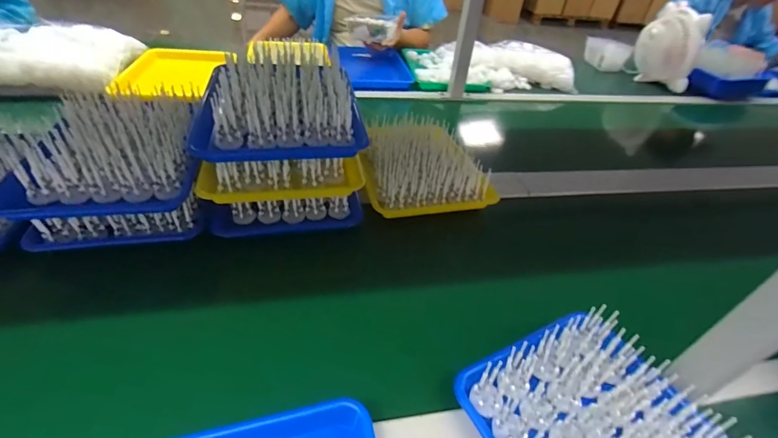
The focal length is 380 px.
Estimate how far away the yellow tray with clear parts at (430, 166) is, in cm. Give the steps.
Edge pixels: (364, 171), (490, 172)
True size ≈ 26.2 cm
Apparent size = √((490 - 364)² + (172 - 171)²) = 126 px
Distance = focal length · true size / apparent size = 380 · 26.2 / 126 = 79.0 cm
